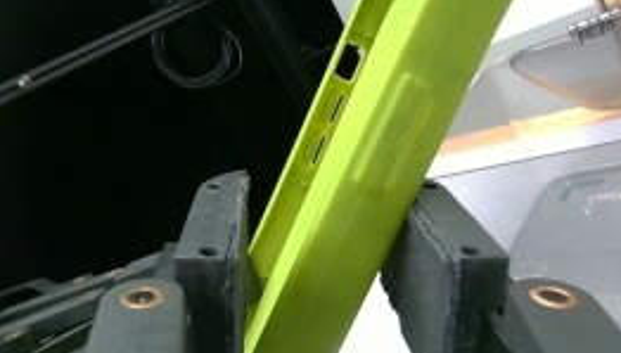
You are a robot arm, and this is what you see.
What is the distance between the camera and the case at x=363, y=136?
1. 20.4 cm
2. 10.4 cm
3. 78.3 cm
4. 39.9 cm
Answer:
2. 10.4 cm
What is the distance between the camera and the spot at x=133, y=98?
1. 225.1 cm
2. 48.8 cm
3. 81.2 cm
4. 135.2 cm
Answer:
4. 135.2 cm
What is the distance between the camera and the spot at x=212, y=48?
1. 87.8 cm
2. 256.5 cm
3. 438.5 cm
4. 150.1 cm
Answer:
4. 150.1 cm
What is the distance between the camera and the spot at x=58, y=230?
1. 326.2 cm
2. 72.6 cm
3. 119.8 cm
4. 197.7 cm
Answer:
3. 119.8 cm
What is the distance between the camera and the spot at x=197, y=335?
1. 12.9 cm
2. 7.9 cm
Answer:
2. 7.9 cm
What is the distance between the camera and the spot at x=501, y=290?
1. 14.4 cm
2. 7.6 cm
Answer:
2. 7.6 cm
